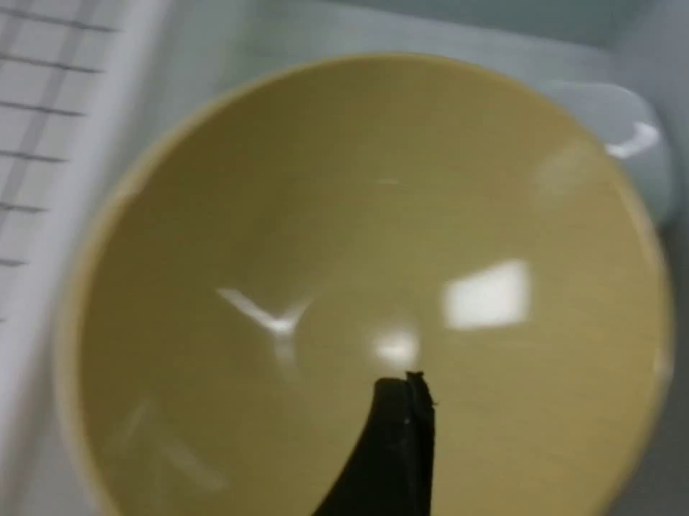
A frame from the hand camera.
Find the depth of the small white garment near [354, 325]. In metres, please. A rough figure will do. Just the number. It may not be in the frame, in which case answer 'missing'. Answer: missing
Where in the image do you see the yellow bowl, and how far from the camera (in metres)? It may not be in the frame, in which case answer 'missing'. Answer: [346, 287], 0.34 metres
